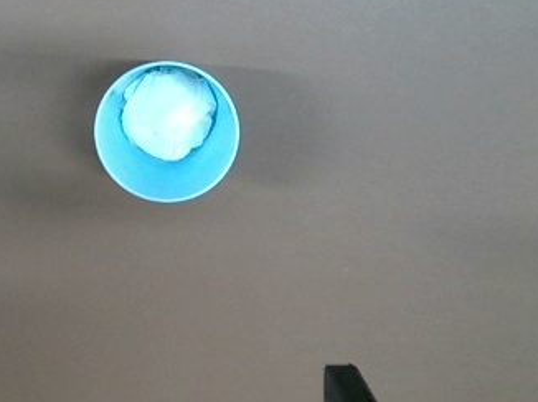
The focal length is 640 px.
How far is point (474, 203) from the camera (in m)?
0.414
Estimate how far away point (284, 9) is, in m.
0.391
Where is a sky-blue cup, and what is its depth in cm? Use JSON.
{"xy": [152, 180], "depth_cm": 37.5}
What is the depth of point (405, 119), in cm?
40.3
